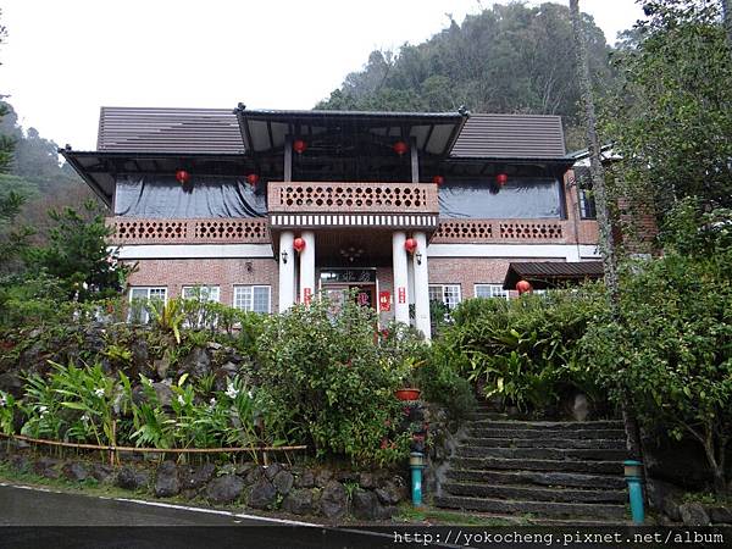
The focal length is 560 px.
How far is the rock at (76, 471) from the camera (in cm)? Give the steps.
Endpoints: (63, 472), (89, 472)
True span ≈ 37.1 cm
Apparent span = 89 - 63 = 26 px
Distance = focal length × true span / apparent span = 560 × 37.1 / 26 = 799.1 cm
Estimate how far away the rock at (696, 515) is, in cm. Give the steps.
Endpoints: (679, 514), (708, 514)
True span ≈ 33.0 cm
Apparent span = 708 - 679 = 29 px
Distance = focal length × true span / apparent span = 560 × 33.0 / 29 = 637.2 cm
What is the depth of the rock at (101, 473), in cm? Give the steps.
Endpoints: (92, 474), (114, 474)
True span ≈ 32.1 cm
Apparent span = 114 - 92 = 22 px
Distance = focal length × true span / apparent span = 560 × 32.1 / 22 = 817.1 cm
